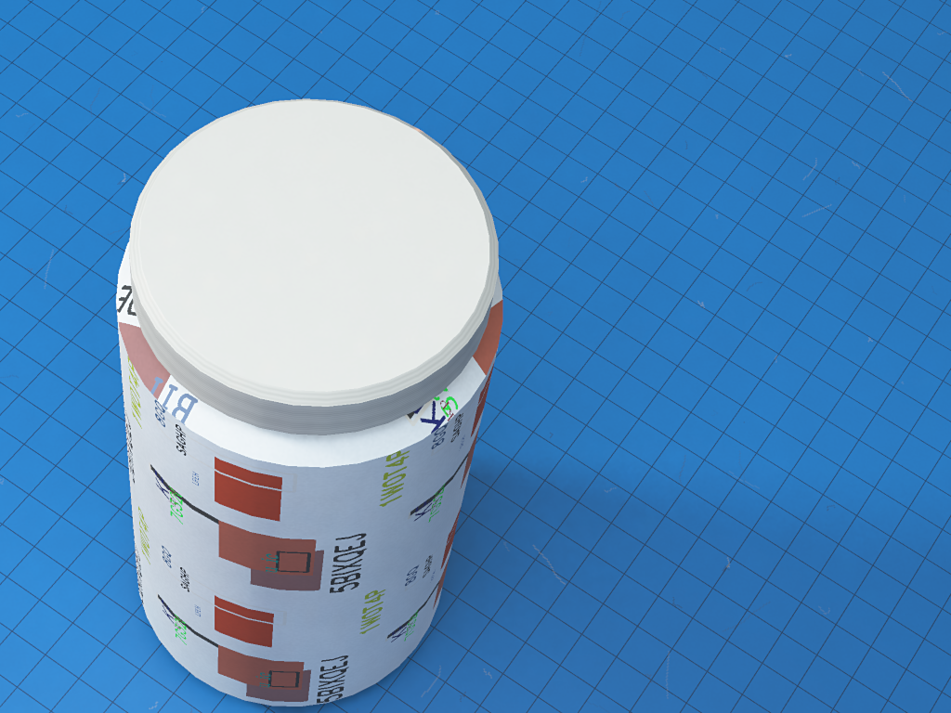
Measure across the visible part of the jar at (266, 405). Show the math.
Actual size ≈ 7.5 cm
Endpoints: (125, 416), (487, 388)
Size in the image = √((487 − 125)² + (416 − 388)²) = 363 px
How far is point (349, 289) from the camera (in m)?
0.382
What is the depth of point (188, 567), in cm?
44.1
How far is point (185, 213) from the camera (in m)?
0.387
